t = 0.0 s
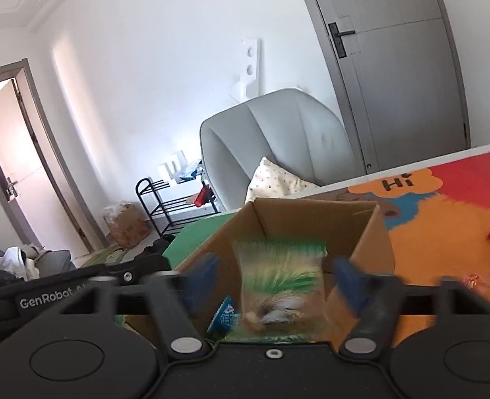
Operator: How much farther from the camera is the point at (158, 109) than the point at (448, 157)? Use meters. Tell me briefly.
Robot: Something like 1.67 m.
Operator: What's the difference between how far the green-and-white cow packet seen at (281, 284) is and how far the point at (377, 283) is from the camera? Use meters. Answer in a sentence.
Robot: The green-and-white cow packet seen at (281, 284) is 0.04 m farther back.
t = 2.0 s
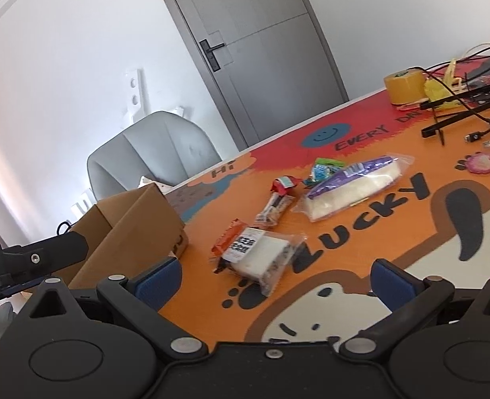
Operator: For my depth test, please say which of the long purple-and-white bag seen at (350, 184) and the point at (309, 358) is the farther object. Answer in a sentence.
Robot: The farther one is the long purple-and-white bag seen at (350, 184).
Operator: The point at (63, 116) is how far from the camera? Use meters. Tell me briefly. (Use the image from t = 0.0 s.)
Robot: 2.37 m, roughly.
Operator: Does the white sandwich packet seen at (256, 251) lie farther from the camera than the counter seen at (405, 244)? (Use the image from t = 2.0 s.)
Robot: Yes
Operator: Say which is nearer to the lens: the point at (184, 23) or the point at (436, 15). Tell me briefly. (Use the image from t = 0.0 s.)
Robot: Should be the point at (436, 15).
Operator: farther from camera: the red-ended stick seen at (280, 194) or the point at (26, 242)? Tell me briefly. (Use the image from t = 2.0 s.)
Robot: The point at (26, 242), by depth.
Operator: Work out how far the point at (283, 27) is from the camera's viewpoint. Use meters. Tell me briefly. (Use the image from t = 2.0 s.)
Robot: 1.77 m or so.
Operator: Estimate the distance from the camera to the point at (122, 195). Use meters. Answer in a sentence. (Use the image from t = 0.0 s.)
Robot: Its depth is about 2.64 m.
